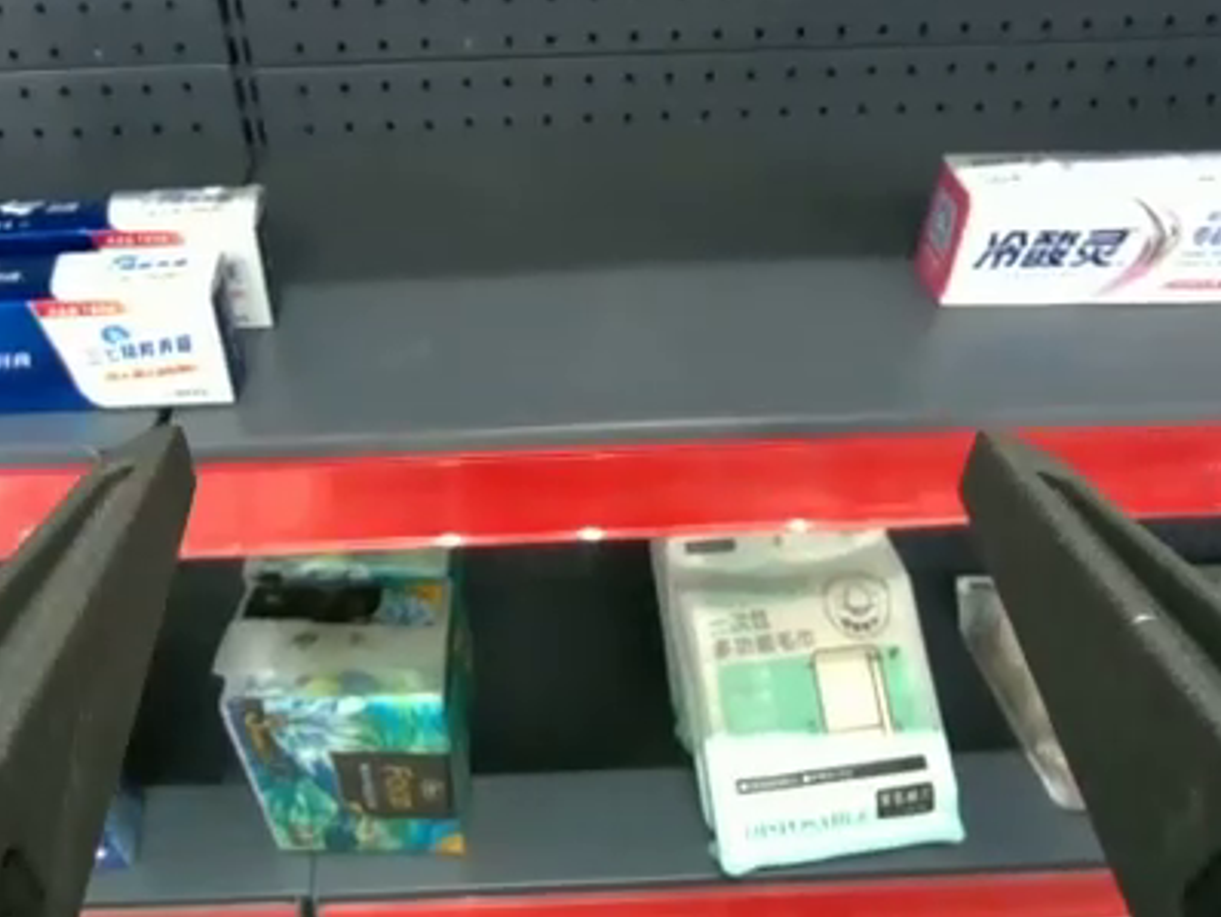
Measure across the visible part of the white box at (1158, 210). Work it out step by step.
True size ~ 6.4 cm
Edges: (1158, 154), (1160, 301)
Size in pixels = sqrt((1160 - 1158)**2 + (301 - 154)**2) = 147 px
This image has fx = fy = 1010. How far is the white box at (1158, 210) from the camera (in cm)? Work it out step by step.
Distance from the camera = focal length * true size / size in pixels = 1010 * 6.4 / 147 = 44.0 cm
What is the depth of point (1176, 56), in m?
0.604
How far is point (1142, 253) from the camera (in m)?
0.441
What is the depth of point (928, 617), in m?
0.852
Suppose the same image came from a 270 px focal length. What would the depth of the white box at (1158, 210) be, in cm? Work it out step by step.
Distance from the camera = focal length * true size / size in pixels = 270 * 6.4 / 147 = 11.8 cm
